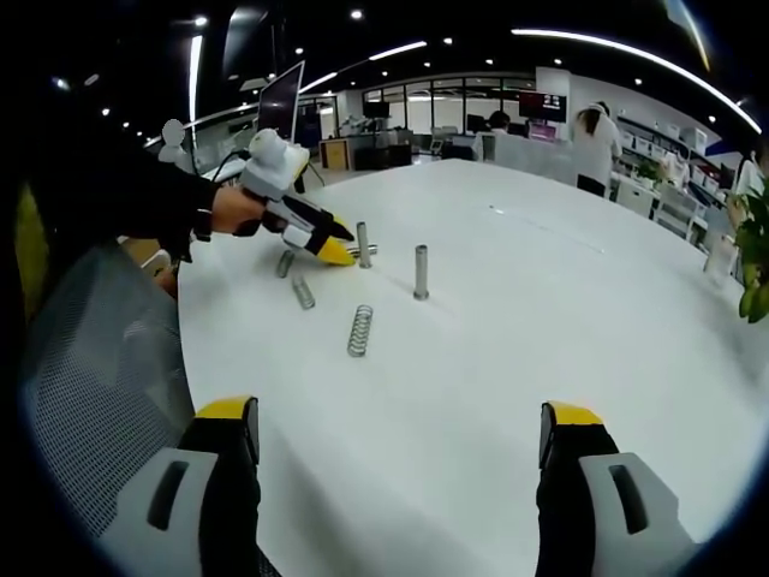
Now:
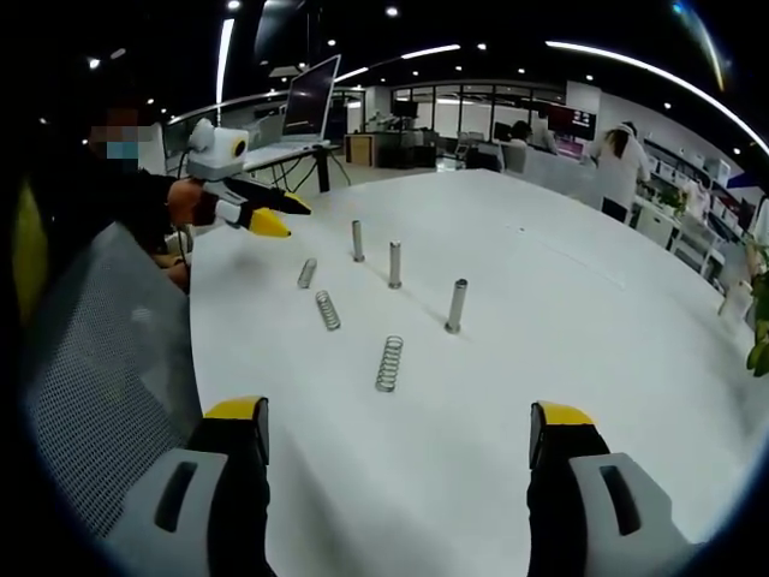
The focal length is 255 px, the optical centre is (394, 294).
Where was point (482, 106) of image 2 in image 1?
[453, 100]
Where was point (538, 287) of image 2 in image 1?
[508, 255]
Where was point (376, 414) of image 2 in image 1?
[350, 377]
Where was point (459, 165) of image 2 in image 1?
[435, 159]
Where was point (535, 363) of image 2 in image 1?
[507, 320]
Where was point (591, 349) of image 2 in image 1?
[567, 305]
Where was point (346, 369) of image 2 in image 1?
[321, 341]
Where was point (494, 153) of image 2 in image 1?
[468, 144]
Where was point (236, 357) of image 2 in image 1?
[220, 344]
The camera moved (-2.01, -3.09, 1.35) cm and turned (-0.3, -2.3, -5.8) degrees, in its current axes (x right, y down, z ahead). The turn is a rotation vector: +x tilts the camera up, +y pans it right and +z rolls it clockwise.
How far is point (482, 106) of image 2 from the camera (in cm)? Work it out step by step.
Match in image 1: (453, 100)
Lens distortion: too large to triangulate
Estimated depth ≈ 444.3 cm
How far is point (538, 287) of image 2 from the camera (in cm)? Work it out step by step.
Match in image 1: (508, 255)
Lens distortion: too large to triangulate
Estimated depth ≈ 31.3 cm
